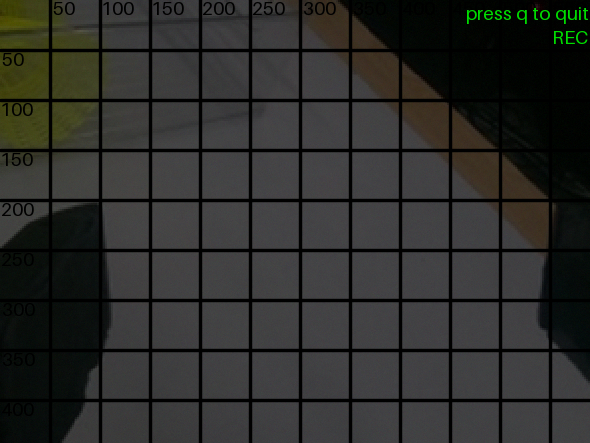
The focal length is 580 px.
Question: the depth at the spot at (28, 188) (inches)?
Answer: 10.5 inches

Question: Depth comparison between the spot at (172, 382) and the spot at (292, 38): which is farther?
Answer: The spot at (292, 38)

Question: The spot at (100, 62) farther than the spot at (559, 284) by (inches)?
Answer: 6.2 inches

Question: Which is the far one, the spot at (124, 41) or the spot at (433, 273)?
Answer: The spot at (433, 273)

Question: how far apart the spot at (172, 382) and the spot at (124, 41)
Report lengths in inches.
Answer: 5.8 inches

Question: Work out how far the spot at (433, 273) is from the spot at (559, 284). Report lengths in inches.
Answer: 9.7 inches

